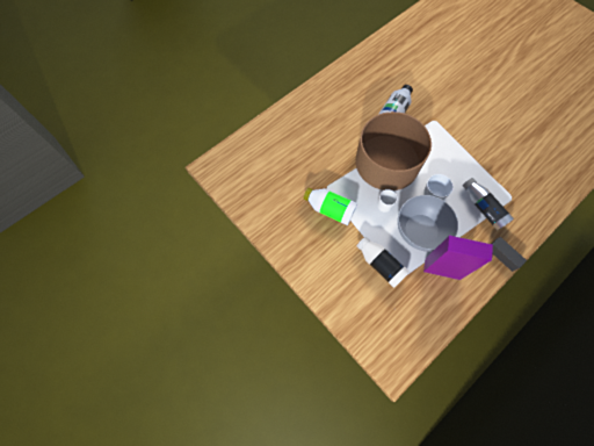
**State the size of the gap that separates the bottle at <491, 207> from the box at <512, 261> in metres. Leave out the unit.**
0.020

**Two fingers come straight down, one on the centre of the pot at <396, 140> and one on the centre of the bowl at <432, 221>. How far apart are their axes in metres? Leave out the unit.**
0.192

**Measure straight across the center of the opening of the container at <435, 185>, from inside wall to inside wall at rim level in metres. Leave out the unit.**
0.057

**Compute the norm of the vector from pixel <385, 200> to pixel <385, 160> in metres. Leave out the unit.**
0.109

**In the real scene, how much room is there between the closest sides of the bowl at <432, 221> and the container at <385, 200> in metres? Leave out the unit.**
0.016

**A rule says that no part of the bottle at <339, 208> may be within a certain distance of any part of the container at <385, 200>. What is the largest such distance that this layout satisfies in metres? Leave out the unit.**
0.051

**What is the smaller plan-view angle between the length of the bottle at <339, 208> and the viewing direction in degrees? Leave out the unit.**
61

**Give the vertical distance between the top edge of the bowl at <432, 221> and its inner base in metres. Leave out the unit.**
0.048

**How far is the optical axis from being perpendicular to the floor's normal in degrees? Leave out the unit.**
68

